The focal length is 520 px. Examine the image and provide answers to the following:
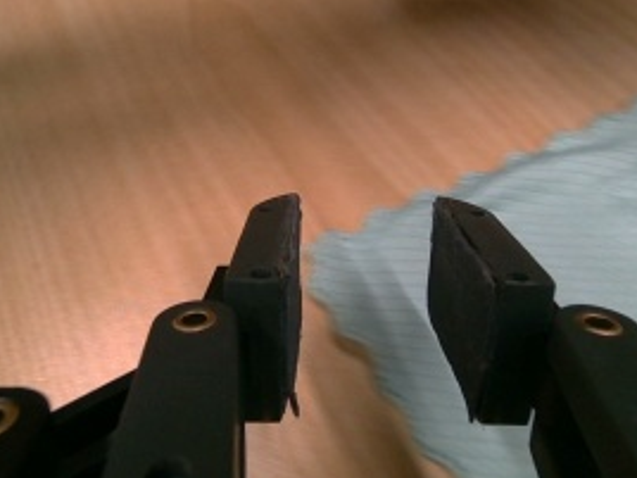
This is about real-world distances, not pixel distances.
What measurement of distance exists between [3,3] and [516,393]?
8.60 inches

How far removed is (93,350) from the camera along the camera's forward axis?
0.399 ft

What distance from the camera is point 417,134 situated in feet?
0.480

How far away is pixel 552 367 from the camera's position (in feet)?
0.221

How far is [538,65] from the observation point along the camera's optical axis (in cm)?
15.6

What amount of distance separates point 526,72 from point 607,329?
0.110 m

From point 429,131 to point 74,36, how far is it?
0.128 meters

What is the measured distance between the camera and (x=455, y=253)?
8.4 centimetres

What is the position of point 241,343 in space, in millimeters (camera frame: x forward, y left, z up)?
(71, 10, -14)

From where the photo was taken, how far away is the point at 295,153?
0.146 meters

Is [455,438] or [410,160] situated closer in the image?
[455,438]

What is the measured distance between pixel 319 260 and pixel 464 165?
1.89 inches

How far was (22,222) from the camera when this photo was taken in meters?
0.141

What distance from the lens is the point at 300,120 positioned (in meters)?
0.152

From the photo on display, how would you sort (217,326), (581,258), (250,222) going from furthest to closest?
(581,258) → (250,222) → (217,326)

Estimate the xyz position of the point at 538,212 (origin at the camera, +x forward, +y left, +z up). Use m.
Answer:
(0.130, -0.056, 0.007)

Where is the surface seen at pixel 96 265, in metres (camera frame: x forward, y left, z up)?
(0.133, 0.057, -0.007)

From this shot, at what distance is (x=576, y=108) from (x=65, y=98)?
0.156 metres

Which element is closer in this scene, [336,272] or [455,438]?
[455,438]

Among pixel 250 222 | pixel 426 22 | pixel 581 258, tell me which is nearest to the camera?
pixel 250 222

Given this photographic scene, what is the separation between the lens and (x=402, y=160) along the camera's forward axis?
0.465 feet

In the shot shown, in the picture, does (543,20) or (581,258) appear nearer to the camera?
(581,258)

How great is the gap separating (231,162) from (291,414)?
7.1 cm
